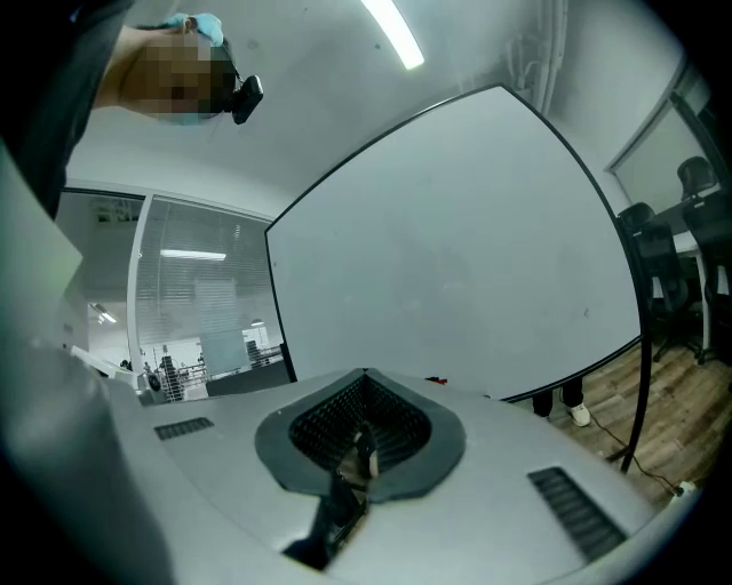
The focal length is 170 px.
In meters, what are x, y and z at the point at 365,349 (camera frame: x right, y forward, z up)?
(-0.005, 0.466, -0.165)

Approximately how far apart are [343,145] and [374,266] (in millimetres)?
1485

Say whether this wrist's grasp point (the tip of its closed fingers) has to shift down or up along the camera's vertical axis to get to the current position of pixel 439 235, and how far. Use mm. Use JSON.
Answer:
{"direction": "up", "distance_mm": 178}

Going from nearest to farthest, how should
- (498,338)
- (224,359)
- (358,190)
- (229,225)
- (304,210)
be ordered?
(498,338)
(358,190)
(304,210)
(224,359)
(229,225)

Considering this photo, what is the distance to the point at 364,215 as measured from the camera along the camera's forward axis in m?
0.47

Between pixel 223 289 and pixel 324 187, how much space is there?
1.09 m

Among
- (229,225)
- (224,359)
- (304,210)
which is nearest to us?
(304,210)

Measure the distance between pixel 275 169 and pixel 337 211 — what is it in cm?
119.1

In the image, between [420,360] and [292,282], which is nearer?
[420,360]

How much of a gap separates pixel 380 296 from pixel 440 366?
227mm

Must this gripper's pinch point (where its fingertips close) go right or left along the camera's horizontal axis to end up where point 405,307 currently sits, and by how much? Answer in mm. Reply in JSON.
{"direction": "right", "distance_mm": 100}

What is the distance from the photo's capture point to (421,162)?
0.39m

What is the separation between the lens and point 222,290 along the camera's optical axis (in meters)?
1.04

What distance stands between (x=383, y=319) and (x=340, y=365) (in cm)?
21.7

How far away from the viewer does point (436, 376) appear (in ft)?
1.22

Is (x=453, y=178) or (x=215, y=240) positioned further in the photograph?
(x=215, y=240)

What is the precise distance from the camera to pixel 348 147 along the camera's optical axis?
130.6cm

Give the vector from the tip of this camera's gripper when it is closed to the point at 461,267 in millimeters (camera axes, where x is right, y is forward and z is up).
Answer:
(215, 246, 102)

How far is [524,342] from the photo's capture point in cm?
28.5

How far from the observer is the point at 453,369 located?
0.35 meters

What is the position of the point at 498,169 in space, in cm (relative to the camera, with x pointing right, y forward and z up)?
(30.9, 30.0, 28.4)

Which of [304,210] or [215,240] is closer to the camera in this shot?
[304,210]

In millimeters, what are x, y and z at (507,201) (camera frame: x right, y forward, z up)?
(312, 298, 197)

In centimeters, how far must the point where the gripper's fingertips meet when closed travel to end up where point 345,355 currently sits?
42.5

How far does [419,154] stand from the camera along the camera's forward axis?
39.0 centimetres

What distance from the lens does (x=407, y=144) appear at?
40.4cm

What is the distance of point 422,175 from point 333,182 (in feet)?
0.99
